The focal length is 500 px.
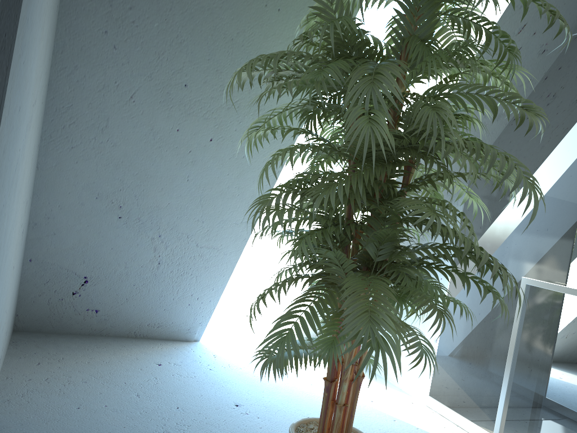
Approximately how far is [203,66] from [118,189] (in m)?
0.75

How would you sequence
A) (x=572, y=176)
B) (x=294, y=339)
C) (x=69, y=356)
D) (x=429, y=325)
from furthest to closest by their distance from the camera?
(x=429, y=325), (x=69, y=356), (x=572, y=176), (x=294, y=339)

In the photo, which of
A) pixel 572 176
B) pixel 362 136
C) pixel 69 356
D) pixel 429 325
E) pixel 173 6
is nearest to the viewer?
pixel 362 136

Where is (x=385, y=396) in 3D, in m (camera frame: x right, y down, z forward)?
(0.57, 1.06, 2.94)

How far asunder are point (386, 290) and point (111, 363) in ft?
6.29

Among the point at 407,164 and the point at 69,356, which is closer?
the point at 407,164

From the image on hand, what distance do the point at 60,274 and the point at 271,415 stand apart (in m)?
1.35

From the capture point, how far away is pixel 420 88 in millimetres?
2731

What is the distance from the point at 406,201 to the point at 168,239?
1.73 m

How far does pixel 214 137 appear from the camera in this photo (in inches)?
92.9

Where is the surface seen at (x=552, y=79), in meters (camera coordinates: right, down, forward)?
(1.32, -0.69, 2.50)

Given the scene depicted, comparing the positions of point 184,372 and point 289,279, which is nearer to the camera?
point 289,279

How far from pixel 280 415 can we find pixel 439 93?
1643 mm

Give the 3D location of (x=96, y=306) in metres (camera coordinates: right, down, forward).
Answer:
(-1.12, 0.53, 2.93)

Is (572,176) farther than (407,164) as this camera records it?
Yes

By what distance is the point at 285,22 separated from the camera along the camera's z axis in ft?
6.81

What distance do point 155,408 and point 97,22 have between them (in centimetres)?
163

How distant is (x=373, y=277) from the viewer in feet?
4.59

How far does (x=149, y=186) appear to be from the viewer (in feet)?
8.06

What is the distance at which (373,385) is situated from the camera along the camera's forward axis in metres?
3.11

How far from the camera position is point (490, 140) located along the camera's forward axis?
276cm

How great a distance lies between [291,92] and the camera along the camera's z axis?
4.39 ft

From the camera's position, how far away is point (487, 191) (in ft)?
9.04
